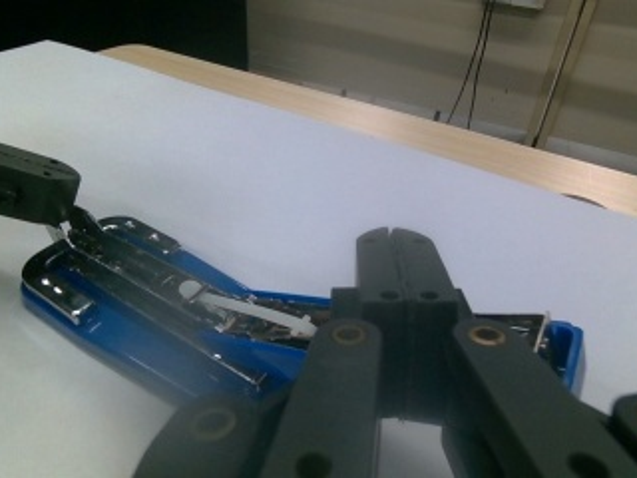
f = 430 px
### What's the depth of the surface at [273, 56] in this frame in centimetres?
155.4 cm

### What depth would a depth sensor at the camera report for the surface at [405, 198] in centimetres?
25.9 cm

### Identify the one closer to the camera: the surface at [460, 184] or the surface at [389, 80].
The surface at [460, 184]

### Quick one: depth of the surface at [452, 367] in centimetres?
6.5 cm

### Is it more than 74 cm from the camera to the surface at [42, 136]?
No

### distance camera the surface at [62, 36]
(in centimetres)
83.5 cm

